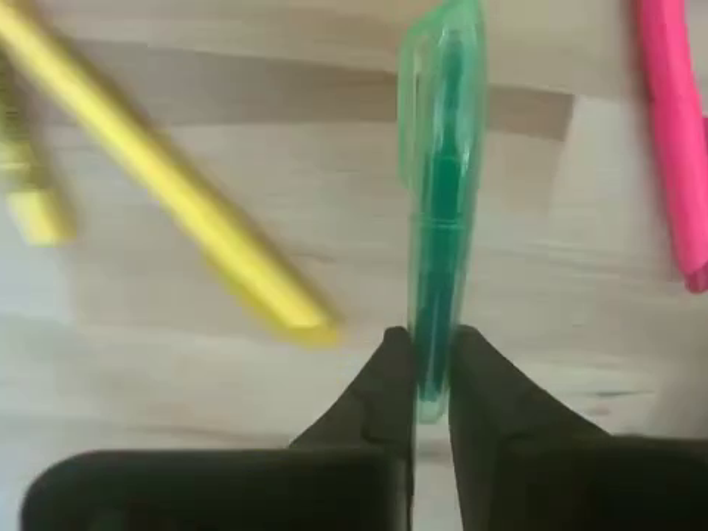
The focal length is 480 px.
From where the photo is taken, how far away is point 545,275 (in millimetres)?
156

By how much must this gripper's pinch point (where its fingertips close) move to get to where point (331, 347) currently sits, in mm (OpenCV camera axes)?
(-24, 10, 64)

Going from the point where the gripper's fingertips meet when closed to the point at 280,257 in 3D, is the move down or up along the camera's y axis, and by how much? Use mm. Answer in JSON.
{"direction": "up", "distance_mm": 22}

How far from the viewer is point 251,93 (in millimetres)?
137

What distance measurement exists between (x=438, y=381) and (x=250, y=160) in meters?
0.088

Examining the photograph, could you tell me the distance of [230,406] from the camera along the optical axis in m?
0.187

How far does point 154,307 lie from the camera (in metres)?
0.169

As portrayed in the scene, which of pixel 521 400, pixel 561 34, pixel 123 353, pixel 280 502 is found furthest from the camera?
pixel 123 353

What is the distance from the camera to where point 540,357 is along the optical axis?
0.559ft

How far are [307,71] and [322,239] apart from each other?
50mm

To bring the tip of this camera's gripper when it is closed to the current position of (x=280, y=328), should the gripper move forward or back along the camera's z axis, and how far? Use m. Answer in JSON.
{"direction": "forward", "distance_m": 0.052}

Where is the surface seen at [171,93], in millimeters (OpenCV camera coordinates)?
(-51, -49, 138)

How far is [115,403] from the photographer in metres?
0.189

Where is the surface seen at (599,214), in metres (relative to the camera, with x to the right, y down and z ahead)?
(0.077, -0.016, 0.146)

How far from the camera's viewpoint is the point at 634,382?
0.173 meters

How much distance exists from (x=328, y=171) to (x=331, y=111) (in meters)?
0.018

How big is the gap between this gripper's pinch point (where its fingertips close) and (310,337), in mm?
62

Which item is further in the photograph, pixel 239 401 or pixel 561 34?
pixel 239 401

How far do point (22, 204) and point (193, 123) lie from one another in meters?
0.057

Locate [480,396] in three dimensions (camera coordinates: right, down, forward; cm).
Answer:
(1.9, 2.0, 7.2)

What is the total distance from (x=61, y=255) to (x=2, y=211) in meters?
0.021

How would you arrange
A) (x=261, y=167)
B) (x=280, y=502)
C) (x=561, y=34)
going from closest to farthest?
(x=280, y=502) < (x=561, y=34) < (x=261, y=167)

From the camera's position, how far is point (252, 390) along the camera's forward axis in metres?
0.183

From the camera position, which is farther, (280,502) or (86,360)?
(86,360)

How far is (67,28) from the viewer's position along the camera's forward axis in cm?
13.2

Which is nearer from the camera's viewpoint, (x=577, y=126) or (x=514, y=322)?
(x=577, y=126)

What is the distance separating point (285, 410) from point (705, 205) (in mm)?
159
